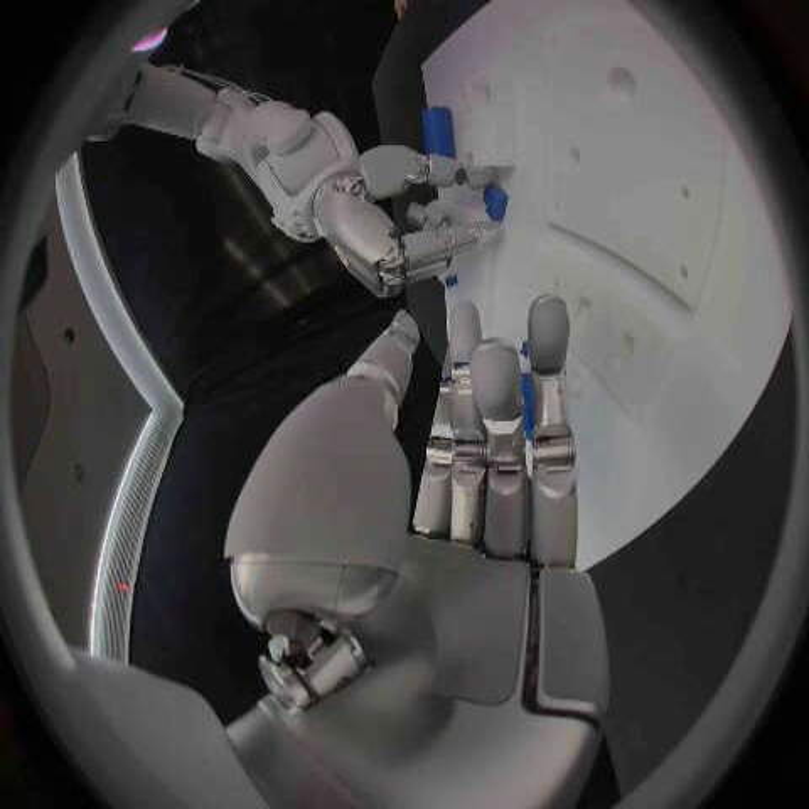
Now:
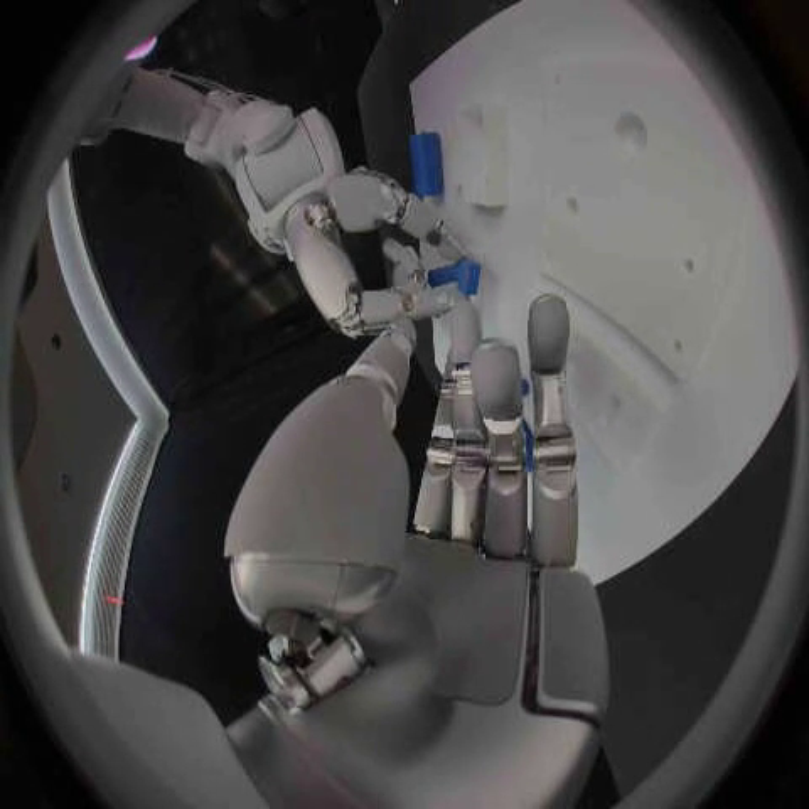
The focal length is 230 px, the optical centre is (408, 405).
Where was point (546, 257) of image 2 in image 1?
[552, 208]
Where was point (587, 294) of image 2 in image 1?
[593, 235]
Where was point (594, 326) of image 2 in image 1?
[602, 266]
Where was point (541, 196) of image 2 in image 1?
[544, 152]
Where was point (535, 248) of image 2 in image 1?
[541, 202]
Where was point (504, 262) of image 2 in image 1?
[513, 221]
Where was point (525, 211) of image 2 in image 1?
[529, 169]
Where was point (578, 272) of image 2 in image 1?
[583, 216]
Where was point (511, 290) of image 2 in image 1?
[521, 248]
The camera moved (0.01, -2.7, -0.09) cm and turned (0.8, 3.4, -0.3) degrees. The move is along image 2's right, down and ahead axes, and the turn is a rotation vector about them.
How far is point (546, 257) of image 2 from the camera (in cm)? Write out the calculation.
In image 1: (552, 208)
Lens distortion: too large to triangulate
Depth by eye: about 12.5 cm
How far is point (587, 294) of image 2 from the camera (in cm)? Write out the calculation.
In image 1: (593, 235)
Lens distortion: too large to triangulate
Depth by eye: about 10.4 cm
